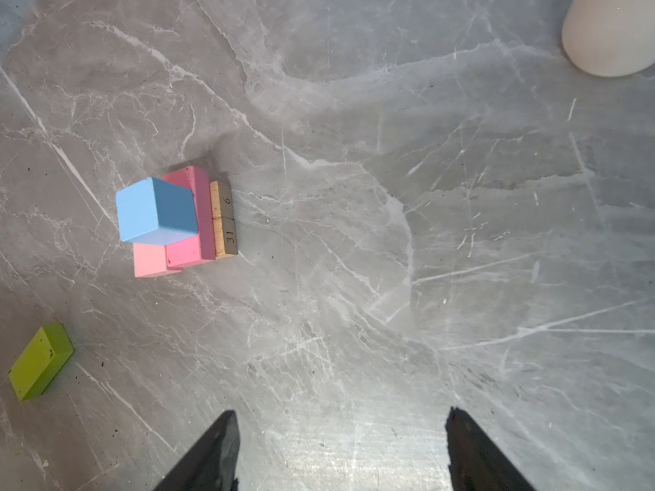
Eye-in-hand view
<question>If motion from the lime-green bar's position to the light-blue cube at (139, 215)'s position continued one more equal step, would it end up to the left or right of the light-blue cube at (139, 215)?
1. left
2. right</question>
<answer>2</answer>
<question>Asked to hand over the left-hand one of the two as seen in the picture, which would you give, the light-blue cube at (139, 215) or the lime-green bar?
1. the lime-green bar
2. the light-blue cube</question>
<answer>1</answer>
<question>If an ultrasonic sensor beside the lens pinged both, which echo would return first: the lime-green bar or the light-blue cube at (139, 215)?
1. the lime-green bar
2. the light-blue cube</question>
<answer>2</answer>
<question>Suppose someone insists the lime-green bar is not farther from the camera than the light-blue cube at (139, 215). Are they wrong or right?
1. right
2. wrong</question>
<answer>2</answer>
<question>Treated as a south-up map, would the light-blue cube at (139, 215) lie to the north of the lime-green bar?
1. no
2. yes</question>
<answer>1</answer>
